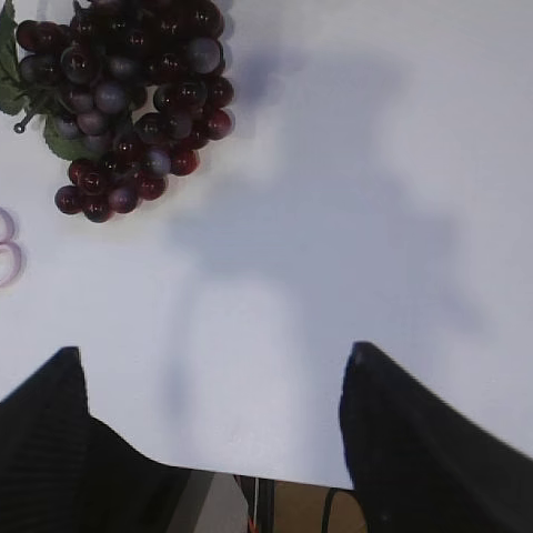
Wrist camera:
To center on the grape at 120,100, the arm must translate left.
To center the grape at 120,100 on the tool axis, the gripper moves 1.8 inches to the left and 0.8 inches up.
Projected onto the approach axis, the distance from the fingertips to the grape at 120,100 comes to 8.4 inches.
